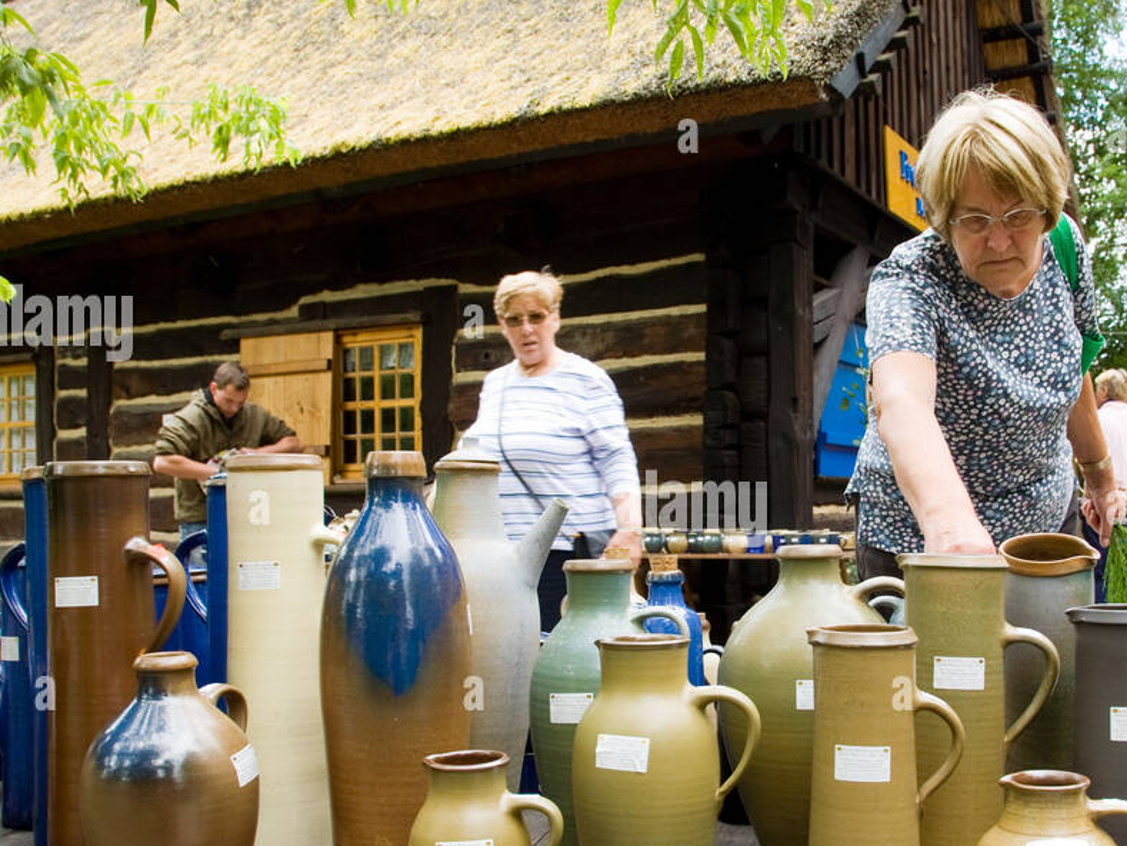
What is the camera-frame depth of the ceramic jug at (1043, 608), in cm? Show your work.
Opposite edges: (1050, 534), (1054, 769)
Physical span across the view ≈ 33.5 cm
Span in pixels = √((1054 − 1050)² + (769 − 534)²) = 235 px
Focal length ≈ 1180 px
Depth = focal length × physical span ÷ span in pixels = 1180 × 33.5 ÷ 235 = 168.2 cm
